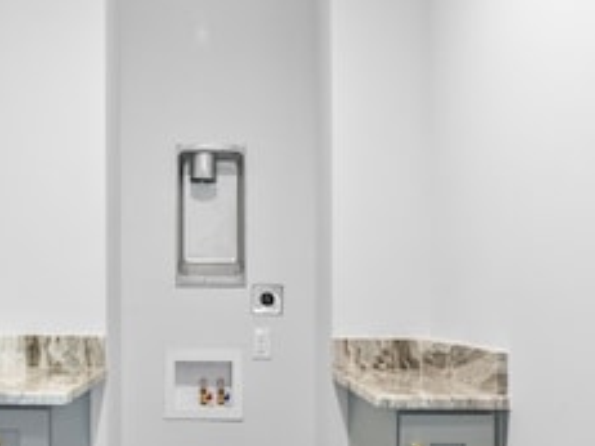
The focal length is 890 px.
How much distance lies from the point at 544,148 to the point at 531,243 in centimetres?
22

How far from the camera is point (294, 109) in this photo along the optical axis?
371 centimetres

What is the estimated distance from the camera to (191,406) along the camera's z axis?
3.58 metres

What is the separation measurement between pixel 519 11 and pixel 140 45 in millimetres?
1812

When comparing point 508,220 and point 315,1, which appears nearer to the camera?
point 508,220

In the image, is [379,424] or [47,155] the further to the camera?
[47,155]

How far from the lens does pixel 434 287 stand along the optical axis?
3.07 metres

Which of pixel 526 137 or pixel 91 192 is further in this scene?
pixel 91 192

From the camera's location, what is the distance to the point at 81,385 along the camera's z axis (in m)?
2.48

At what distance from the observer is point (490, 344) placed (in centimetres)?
243

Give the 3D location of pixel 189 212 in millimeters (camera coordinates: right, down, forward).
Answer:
(-448, -37, 3646)

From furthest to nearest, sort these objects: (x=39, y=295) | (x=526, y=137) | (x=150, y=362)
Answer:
(x=150, y=362) → (x=39, y=295) → (x=526, y=137)

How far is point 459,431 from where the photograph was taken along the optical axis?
2278 millimetres

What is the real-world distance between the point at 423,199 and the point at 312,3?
3.51 ft

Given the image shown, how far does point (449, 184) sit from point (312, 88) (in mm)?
1016

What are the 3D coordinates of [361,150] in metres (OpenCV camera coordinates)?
(0.22, -0.24, 3.16)

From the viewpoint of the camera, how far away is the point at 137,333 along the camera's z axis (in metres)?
3.58

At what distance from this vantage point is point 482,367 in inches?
96.0

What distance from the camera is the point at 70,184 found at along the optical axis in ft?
10.0

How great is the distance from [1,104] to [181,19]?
3.05ft

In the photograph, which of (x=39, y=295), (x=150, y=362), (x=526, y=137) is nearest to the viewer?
(x=526, y=137)

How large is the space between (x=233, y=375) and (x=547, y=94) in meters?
1.93

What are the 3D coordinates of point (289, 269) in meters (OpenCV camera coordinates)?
(-0.04, 0.19, 3.66)
